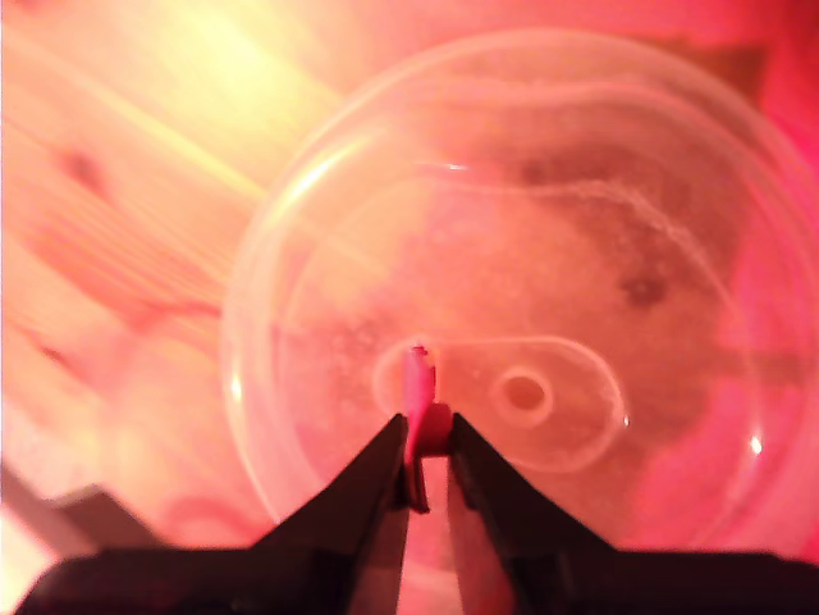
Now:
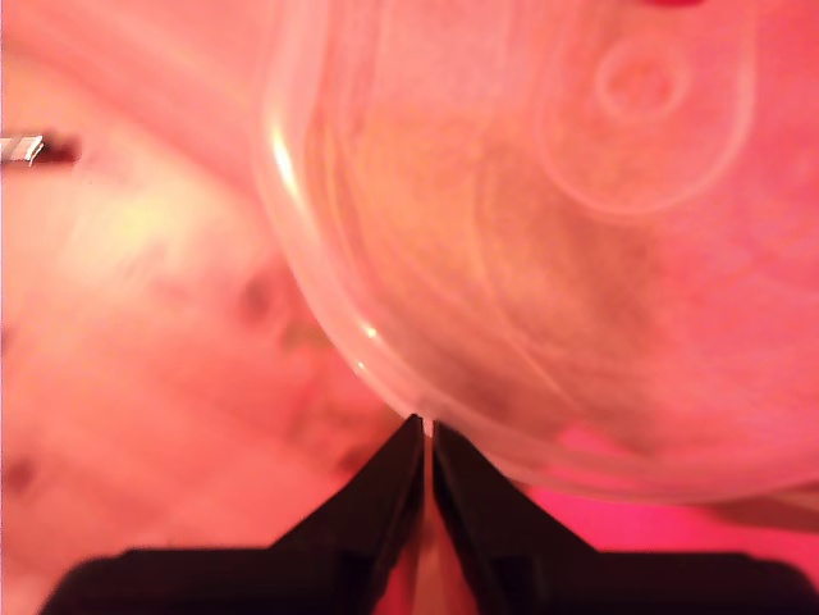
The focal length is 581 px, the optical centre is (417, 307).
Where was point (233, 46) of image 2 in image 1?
out of view
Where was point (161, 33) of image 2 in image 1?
out of view
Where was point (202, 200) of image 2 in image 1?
out of view
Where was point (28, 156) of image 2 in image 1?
out of view
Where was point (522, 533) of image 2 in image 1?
on the gripper
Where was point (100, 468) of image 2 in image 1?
[185, 174]
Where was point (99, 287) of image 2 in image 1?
out of view
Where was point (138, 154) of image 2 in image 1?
out of view
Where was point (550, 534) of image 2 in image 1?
on the gripper
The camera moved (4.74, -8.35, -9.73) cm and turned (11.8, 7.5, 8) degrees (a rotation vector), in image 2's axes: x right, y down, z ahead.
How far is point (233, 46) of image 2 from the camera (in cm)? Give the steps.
In image 1: out of view, so can't triangulate
Depth by eye ≈ 33.0 cm
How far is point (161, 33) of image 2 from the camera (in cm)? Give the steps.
In image 1: out of view, so can't triangulate
Depth by eye ≈ 34.2 cm
